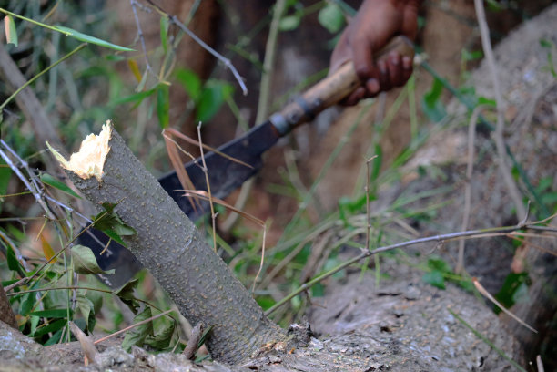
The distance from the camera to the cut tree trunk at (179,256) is 682 mm.
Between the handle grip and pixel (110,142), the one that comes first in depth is pixel (110,142).
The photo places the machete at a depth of 928 mm.
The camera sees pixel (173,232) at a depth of 677 mm.
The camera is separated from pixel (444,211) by 1061 mm.
